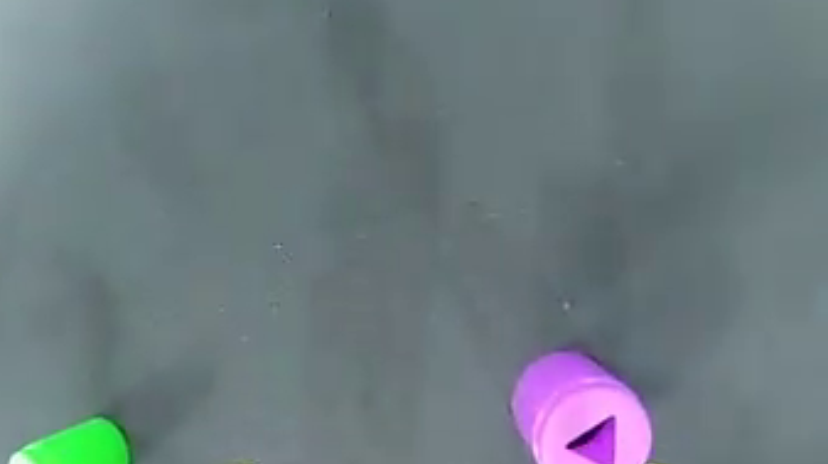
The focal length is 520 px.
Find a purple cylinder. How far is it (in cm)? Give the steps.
Position in the image: (583, 423)
Endpoints: (533, 454), (629, 390)
Size in pixels = sqrt((629 - 533)^2 + (454 - 390)^2) = 115 px
Actual size: about 2.8 cm
Distance from the camera = focal length * actual size / size in pixels = 520 * 2.8 / 115 = 12.7 cm
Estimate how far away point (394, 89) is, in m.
0.174
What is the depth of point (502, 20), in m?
0.173
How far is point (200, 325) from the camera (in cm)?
17.6
